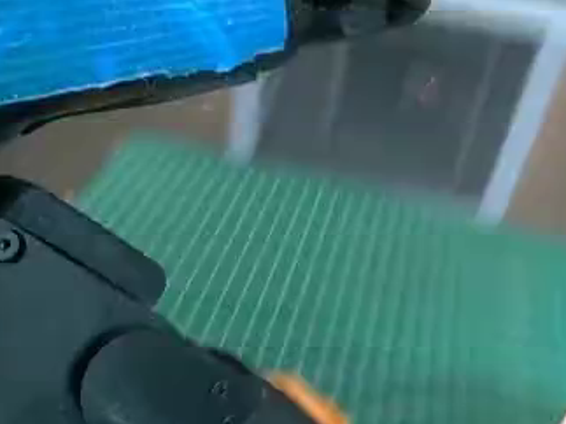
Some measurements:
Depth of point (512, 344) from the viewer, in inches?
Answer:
13.5in
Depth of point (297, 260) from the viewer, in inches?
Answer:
14.7in
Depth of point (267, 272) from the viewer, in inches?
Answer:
14.4in
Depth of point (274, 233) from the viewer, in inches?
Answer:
15.3in
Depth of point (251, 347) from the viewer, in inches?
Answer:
12.7in
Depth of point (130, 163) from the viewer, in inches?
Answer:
16.7in
